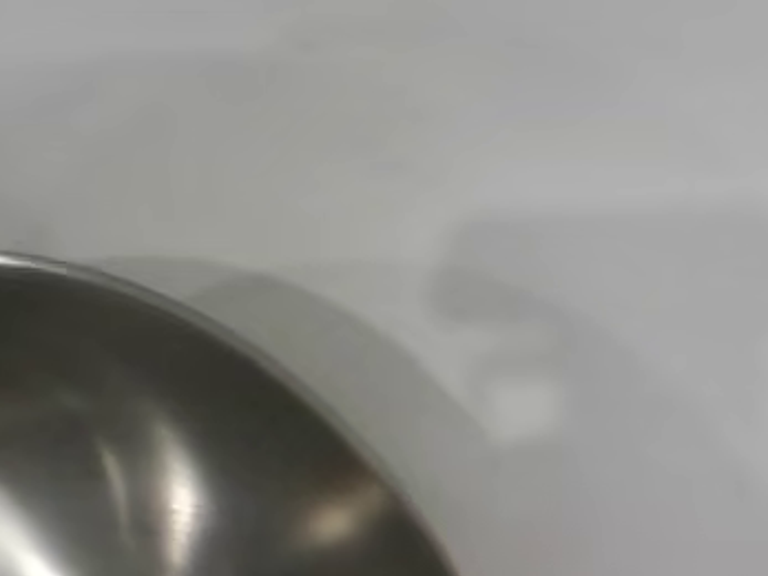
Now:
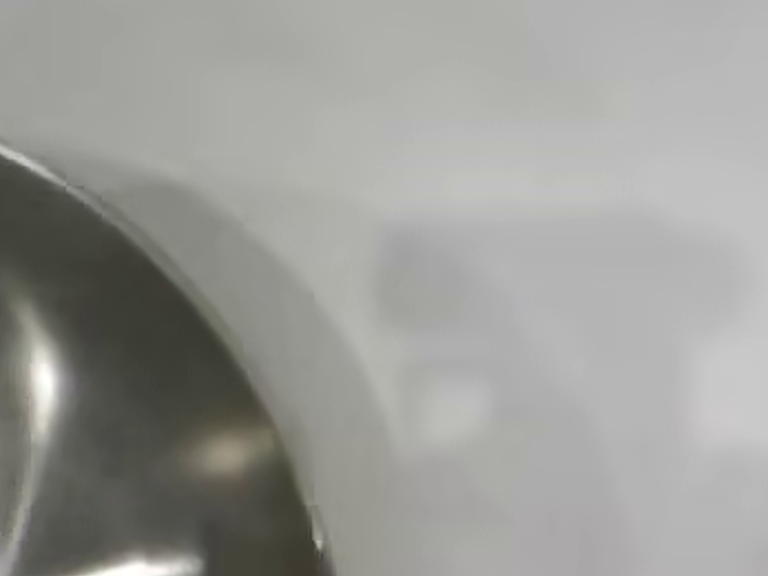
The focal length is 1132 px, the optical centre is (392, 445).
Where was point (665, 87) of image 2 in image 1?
[540, 154]
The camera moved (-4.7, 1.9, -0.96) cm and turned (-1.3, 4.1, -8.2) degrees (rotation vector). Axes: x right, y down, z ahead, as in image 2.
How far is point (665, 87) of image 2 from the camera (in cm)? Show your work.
Same point in image 1: (540, 154)
Lens distortion: small
With the camera's turn undone = (540, 154) rotated by (1.3, -4.1, 8.2) degrees = (501, 147)
Parallax in x = 501 - 665 = -164 px
Pixels from centre = 501 - 392 = 109 px
Depth = (focal length * move right - pixels from centre * move ahead) / parallax = (1132 * (-4.7) - 109 * (-0.96)) / (-164) = (-5320.4 - (-104.64)) / (-164) = -5215.76 / (-164) = 31.8 cm
